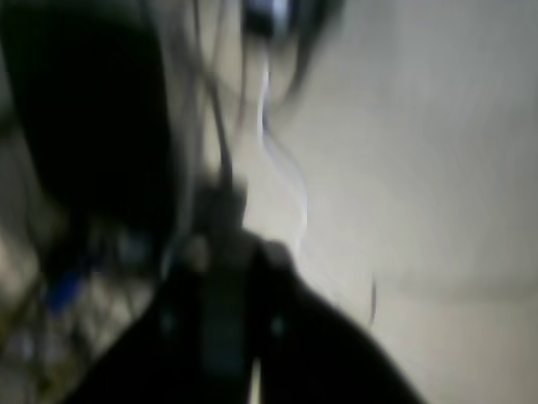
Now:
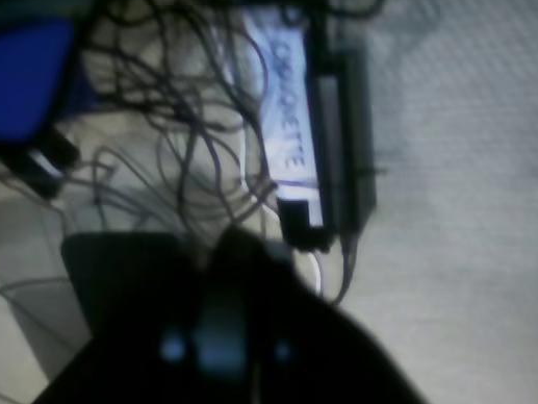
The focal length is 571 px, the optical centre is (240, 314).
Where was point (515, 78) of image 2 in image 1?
out of view
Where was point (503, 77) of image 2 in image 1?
out of view
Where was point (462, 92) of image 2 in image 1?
out of view
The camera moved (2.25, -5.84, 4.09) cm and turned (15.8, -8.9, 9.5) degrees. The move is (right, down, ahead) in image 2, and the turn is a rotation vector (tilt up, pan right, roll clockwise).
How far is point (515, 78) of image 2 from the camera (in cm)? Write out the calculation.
In image 1: out of view, so can't triangulate
Estimated depth ~ 50.4 cm
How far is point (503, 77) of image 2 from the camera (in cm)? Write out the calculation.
In image 1: out of view, so can't triangulate
Estimated depth ~ 50.7 cm
